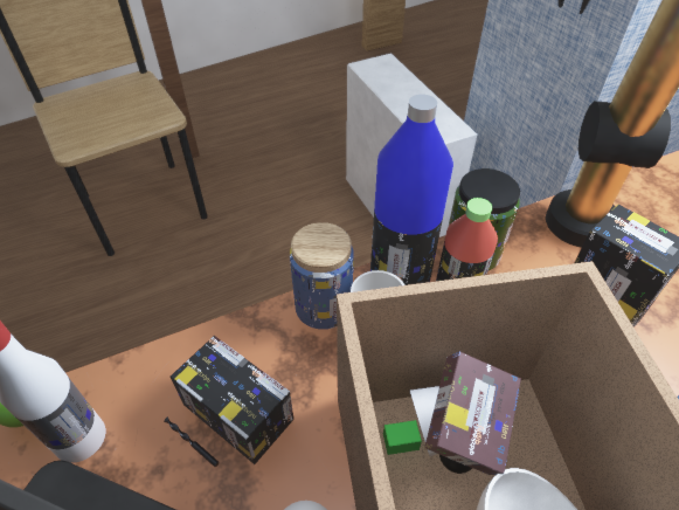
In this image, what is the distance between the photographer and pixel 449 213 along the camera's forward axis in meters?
1.868

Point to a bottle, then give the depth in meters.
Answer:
(410,195), 0.605 meters

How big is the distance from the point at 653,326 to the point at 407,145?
1.500ft

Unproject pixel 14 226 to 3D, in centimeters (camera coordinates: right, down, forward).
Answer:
(-130.4, -11.5, 214.3)

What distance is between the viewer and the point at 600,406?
1.746 ft

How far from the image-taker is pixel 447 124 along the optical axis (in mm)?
1669

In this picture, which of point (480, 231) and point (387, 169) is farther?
point (480, 231)

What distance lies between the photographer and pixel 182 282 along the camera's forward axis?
1.951 meters

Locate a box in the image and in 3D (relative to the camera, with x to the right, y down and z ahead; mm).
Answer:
(473, 414), at (122, 145, 484)

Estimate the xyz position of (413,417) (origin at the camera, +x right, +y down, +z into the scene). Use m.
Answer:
(0.091, 0.199, 0.656)

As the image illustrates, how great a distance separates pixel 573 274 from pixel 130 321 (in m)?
1.634

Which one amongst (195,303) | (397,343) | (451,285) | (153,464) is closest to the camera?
(451,285)

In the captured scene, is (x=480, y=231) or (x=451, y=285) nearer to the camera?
(x=451, y=285)

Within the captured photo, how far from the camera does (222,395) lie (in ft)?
1.958

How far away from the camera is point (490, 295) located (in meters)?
0.531

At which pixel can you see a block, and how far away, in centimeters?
(402, 438), 61.1 centimeters

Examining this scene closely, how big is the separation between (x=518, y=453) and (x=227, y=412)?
1.118 feet

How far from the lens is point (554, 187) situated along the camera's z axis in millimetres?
1519

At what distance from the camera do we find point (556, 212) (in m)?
0.849

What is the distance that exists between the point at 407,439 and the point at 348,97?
1.611 metres
